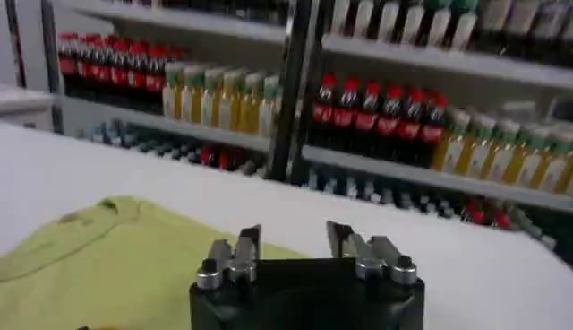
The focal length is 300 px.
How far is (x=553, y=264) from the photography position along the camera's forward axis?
0.370m

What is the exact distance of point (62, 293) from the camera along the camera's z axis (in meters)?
0.228

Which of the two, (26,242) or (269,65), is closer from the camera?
(26,242)

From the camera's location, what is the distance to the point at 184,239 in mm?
308

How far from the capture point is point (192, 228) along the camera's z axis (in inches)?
12.91

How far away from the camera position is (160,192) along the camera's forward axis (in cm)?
38.7

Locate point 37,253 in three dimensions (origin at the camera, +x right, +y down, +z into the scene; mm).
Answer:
(-225, 73, 261)

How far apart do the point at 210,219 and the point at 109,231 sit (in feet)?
0.339

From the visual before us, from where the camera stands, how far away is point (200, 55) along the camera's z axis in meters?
0.975

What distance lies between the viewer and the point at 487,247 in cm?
38.2

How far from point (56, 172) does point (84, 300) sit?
24.7 cm

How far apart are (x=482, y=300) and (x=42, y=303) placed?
382mm

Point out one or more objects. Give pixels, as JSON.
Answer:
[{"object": "cloth", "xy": [98, 259]}]

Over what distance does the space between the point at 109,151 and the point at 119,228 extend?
223 mm

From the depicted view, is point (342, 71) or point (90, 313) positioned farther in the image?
point (342, 71)

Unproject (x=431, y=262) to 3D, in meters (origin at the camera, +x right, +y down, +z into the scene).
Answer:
(0.162, 0.104, 0.337)

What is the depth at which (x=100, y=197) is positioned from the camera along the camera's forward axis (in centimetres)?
35.4
